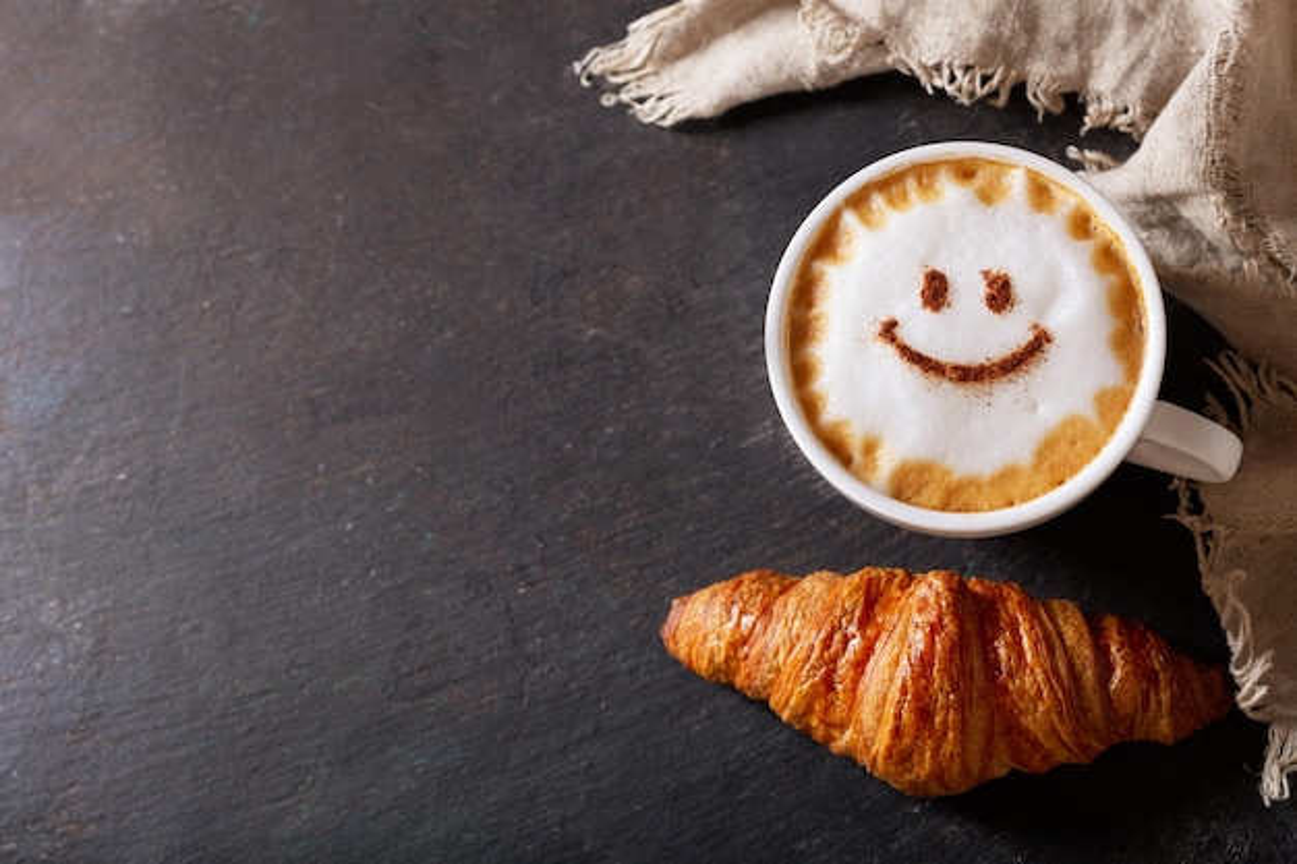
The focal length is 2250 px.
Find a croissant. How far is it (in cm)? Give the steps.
Pixel: (943, 672)
Opposite edges: (661, 635), (1229, 709)
Size in pixels = sqrt((1229 - 661)^2 + (709 - 635)^2) = 573 px
Actual size ≈ 15.9 cm
Distance from the camera = focal length * actual size / size in pixels = 2250 * 15.9 / 573 = 62.4 cm
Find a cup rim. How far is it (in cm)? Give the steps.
Pixel: (1001, 514)
Opposite edges: (765, 320), (1155, 390)
Size in pixels = sqrt((1155 - 765)^2 + (390 - 320)^2) = 396 px
Actual size ≈ 10.4 cm
Distance from the camera = focal length * actual size / size in pixels = 2250 * 10.4 / 396 = 59.1 cm
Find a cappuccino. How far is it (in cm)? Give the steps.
Pixel: (966, 334)
Opposite edges: (784, 334), (1144, 334)
Size in pixels = 1144 - 784 = 360 px
Actual size ≈ 9.6 cm
Distance from the camera = focal length * actual size / size in pixels = 2250 * 9.6 / 360 = 60.0 cm
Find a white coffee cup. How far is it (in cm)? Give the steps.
Pixel: (1126, 434)
Opposite edges: (782, 264), (1237, 458)
Size in pixels = sqrt((1237 - 782)^2 + (458 - 264)^2) = 495 px
Actual size ≈ 13.1 cm
Distance from the camera = focal length * actual size / size in pixels = 2250 * 13.1 / 495 = 59.5 cm
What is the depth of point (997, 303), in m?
0.593
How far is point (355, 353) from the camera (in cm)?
69.3
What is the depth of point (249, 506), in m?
0.689
